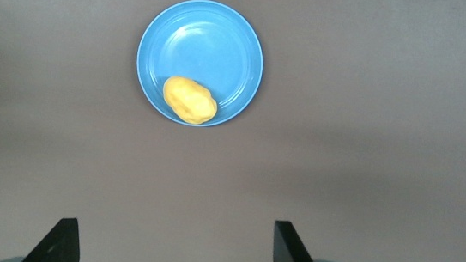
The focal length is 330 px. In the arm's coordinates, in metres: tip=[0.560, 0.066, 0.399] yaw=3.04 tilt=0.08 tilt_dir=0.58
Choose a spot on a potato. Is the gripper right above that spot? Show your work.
Potato: at (192, 101)
Spot straight below the gripper: (205, 108)
Offset right in the image ~ -0.019 m
Offset up in the image ~ 0.010 m
Image right, in the arm's axes = (cos(yaw), sin(yaw)) = (cos(3.04), sin(3.04)) = (-0.995, 0.101)
Image up, in the arm's axes = (-sin(yaw), cos(yaw)) = (-0.101, -0.995)
Move = offset right * image right + offset up * image up = -0.019 * (-0.995, 0.101) + 0.010 * (-0.101, -0.995) = (0.018, -0.012) m
Target = tip + move = (0.560, 0.066) + (0.018, -0.012) = (0.578, 0.054) m
Length of the move = sqrt(0.018**2 + (-0.012)**2) = 0.022 m
Lined up (within 0.02 m)? 0.022 >= 0.02, so no
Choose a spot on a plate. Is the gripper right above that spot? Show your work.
Plate: at (200, 40)
Spot straight below the gripper: (205, 108)
Offset right in the image ~ -0.008 m
Offset up in the image ~ 0.103 m
Image right, in the arm's axes = (cos(yaw), sin(yaw)) = (cos(3.04), sin(3.04)) = (-0.995, 0.101)
Image up, in the arm's axes = (-sin(yaw), cos(yaw)) = (-0.101, -0.995)
Move = offset right * image right + offset up * image up = -0.008 * (-0.995, 0.101) + 0.103 * (-0.101, -0.995) = (-0.002, -0.103) m
Target = tip + move = (0.560, 0.066) + (-0.002, -0.103) = (0.558, -0.037) m
Length of the move = sqrt((-0.002)**2 + (-0.103)**2) = 0.103 m
Lined up (within 0.02 m)? 0.103 >= 0.02, so no
